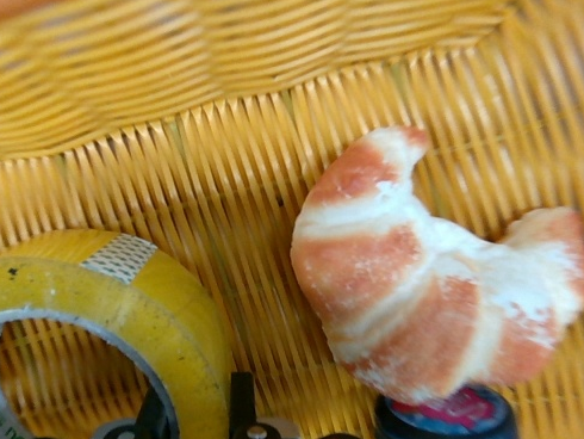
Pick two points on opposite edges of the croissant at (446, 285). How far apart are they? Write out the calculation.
Actual size ≈ 9.0 cm
Endpoints: (301, 209), (557, 343)
Apparent size = √((557 - 301)² + (343 - 209)²) = 289 px
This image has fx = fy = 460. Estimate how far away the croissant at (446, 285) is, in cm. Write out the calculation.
Distance = focal length × actual size / apparent size = 460 × 9.0 / 289 = 14.3 cm
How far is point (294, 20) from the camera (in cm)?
13.9
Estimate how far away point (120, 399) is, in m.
0.20
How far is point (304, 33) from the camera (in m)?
0.14
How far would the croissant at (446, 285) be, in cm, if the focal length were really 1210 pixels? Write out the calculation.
Distance = focal length × actual size / apparent size = 1210 × 9.0 / 289 = 37.7 cm
